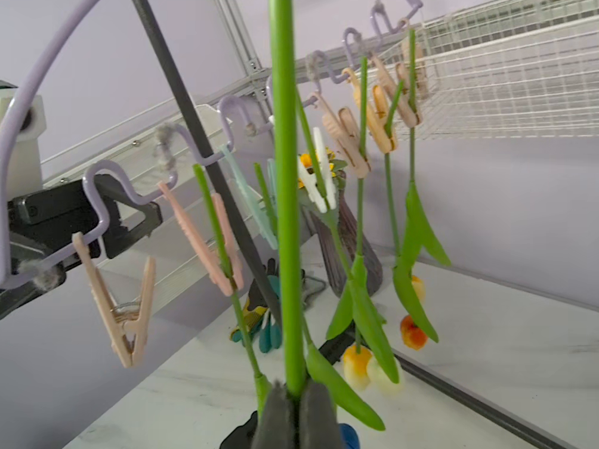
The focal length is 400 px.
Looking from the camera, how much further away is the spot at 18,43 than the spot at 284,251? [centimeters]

57.4 cm

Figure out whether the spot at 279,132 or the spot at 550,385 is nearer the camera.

the spot at 279,132

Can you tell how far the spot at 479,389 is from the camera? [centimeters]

53.5 cm

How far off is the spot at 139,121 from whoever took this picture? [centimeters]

78.9 cm

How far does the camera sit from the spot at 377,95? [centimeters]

35.0 cm

